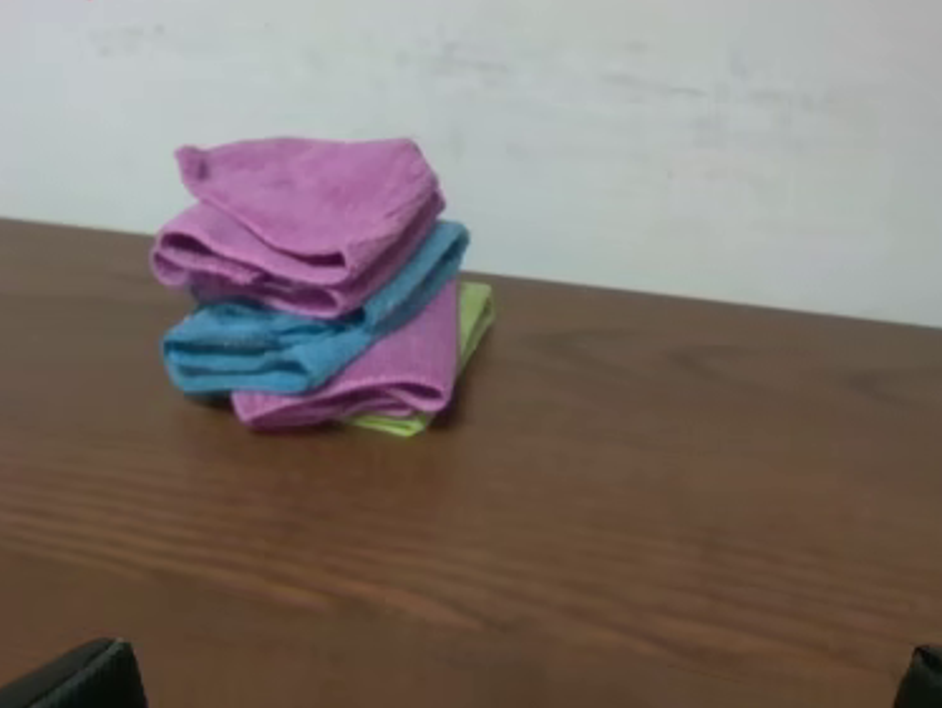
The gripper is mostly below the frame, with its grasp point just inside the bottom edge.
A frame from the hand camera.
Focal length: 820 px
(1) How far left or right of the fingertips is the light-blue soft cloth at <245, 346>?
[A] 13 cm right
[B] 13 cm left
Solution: [B] 13 cm left
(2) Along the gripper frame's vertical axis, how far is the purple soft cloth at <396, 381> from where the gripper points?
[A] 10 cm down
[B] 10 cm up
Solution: [A] 10 cm down
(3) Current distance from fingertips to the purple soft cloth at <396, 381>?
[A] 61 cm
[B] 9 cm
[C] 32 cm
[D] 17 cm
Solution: [C] 32 cm
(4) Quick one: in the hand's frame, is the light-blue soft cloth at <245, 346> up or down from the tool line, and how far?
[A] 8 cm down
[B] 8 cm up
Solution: [A] 8 cm down
